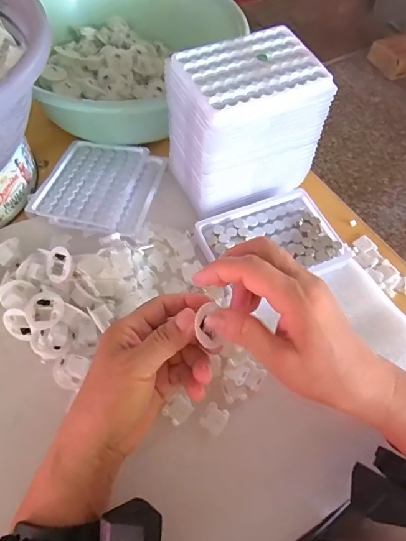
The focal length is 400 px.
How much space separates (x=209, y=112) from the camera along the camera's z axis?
12.69 inches

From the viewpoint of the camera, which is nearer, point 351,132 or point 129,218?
point 129,218

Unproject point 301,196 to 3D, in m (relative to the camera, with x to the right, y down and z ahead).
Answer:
(0.106, -0.080, 0.428)

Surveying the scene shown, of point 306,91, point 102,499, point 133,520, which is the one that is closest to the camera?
point 133,520

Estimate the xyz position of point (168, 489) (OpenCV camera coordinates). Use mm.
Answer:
(-26, 168, 303)

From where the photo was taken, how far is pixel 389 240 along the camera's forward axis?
1346 mm

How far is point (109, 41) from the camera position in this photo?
560mm

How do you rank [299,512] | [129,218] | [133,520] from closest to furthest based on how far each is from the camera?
[133,520]
[299,512]
[129,218]

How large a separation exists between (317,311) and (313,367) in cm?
3.5

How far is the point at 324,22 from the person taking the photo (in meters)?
1.91

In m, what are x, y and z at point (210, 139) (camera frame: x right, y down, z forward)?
(0.007, -0.111, 0.336)

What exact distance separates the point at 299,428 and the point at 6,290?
0.28 meters

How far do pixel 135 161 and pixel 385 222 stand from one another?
1181mm

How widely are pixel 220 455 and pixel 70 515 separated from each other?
11.9cm

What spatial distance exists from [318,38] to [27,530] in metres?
2.20

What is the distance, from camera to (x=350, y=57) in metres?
1.86

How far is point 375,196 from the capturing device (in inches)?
56.83

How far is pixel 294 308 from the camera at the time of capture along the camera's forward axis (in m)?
0.24

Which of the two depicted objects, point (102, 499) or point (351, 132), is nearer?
point (102, 499)

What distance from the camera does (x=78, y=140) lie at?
48.8 cm

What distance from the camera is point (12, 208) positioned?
0.43 metres

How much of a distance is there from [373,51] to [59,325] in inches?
79.61

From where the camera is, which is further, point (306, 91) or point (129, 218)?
point (129, 218)
